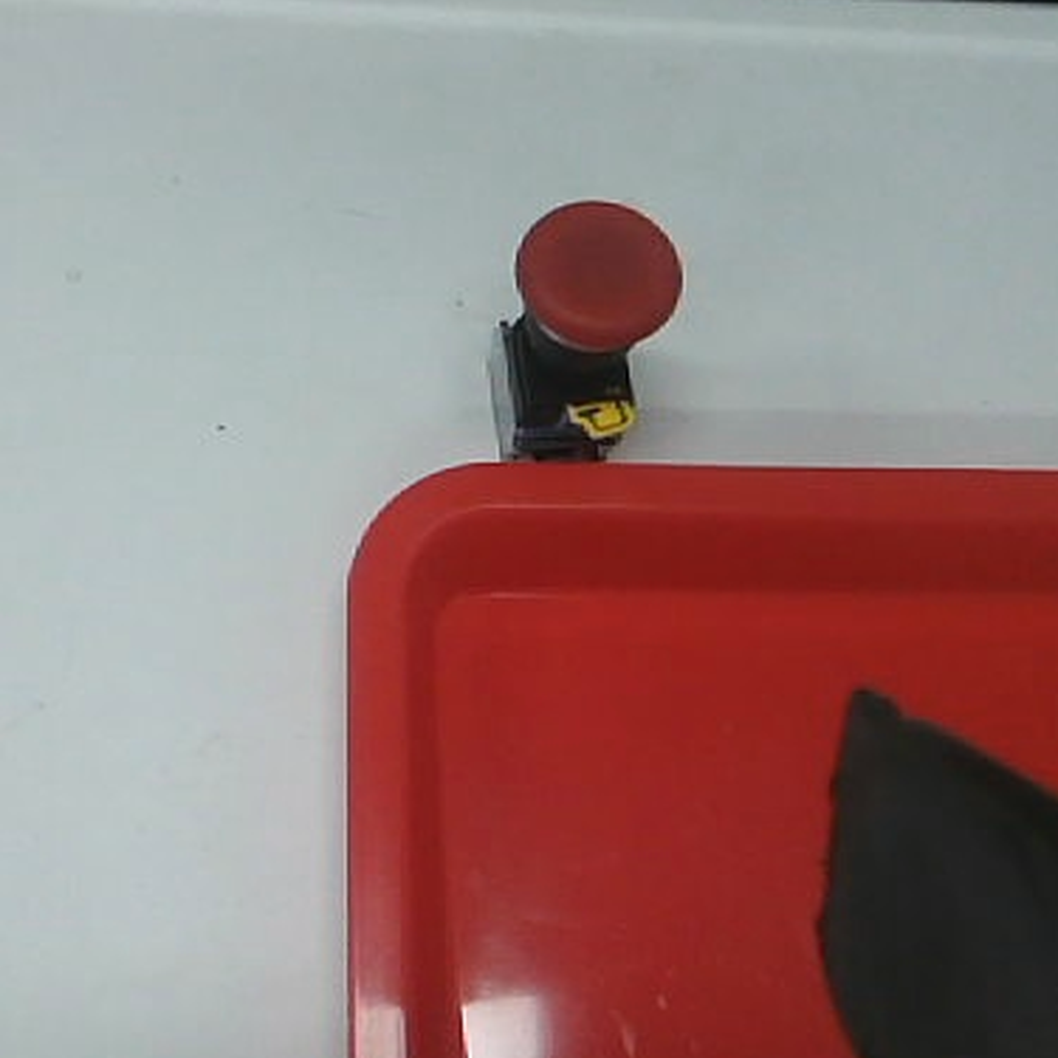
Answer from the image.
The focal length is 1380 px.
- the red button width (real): 3.8 centimeters
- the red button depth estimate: 32.2 centimeters
